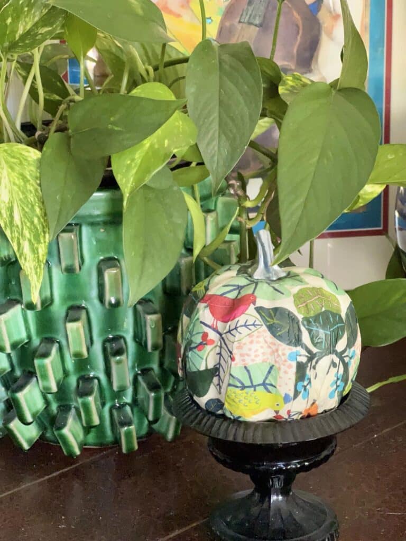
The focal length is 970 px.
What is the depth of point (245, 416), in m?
0.690
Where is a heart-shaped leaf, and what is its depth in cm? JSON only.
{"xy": [323, 159], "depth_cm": 64.6}
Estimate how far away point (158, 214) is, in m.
0.725
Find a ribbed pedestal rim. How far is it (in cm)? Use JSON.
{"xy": [274, 427], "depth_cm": 68.8}
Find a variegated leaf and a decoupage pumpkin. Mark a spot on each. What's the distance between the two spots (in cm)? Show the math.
Variegated leaf: at (153, 145), depth ≈ 68.6 cm
Decoupage pumpkin: at (269, 341), depth ≈ 68.1 cm
Offset across the image ≈ 16.0 cm
Depth offset = 68.6 - 68.1 = 0.5 cm
Total distance = sqrt(offset across the image^2 + depth offset^2) = sqrt(16.0^2 + 0.5^2) = 16.0 cm
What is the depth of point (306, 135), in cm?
65.5
